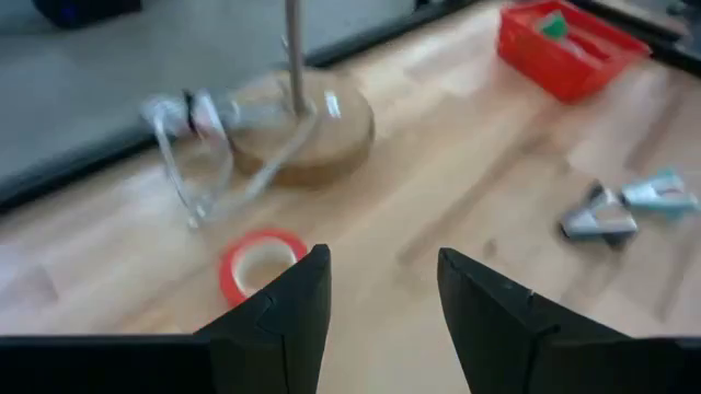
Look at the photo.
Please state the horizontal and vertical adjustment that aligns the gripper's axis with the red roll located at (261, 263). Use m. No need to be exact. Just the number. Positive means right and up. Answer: (-0.08, -0.08)
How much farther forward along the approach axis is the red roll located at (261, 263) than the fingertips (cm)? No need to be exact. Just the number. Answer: 14
